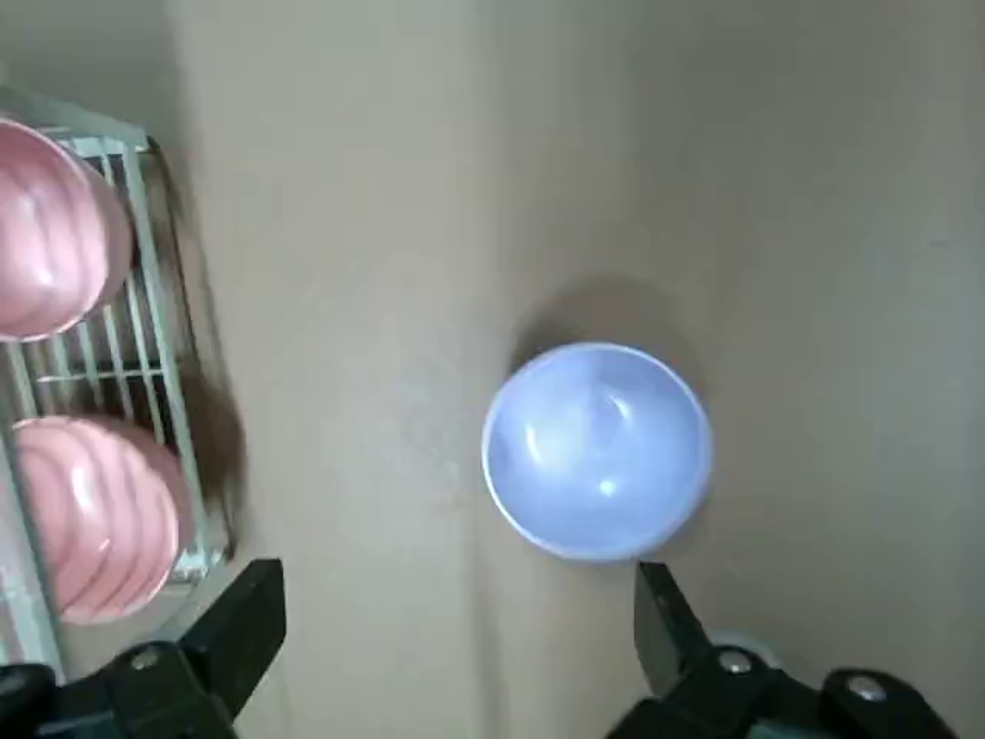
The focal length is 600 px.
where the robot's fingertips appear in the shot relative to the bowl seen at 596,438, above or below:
below
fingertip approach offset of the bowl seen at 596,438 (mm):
246
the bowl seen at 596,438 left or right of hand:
right
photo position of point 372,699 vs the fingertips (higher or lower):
lower
